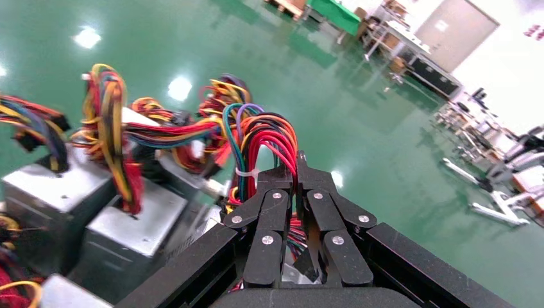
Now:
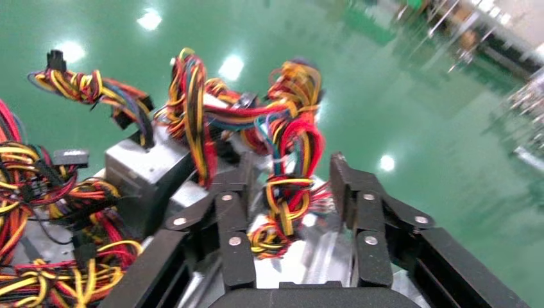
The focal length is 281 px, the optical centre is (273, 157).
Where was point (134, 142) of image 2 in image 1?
[42, 166]
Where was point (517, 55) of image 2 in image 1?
[438, 78]
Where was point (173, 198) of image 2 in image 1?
[91, 227]
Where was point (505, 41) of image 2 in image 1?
[428, 65]
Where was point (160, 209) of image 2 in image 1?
[76, 240]
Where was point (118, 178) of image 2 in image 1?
[22, 209]
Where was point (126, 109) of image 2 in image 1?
[32, 129]
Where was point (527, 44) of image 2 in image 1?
[444, 69]
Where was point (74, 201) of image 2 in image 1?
out of view
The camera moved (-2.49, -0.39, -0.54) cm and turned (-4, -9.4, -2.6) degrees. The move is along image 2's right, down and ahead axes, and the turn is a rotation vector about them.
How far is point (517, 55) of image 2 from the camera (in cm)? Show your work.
Same point in image 1: (438, 78)
Lens distortion: small
Without the rotation = (438, 78) rotated by (4, 9.4, 2.6) degrees = (517, 55)
Parallax in x = 517 - 517 = 0 px, too small to triangulate
Depth ≈ 430.1 cm
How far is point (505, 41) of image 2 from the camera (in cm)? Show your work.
Same point in image 1: (428, 65)
Lens distortion: small
Without the rotation = (428, 65) rotated by (4, 9.4, 2.6) degrees = (506, 40)
Parallax in x = 506 - 505 = 1 px, too small to triangulate
Depth ≈ 424.4 cm
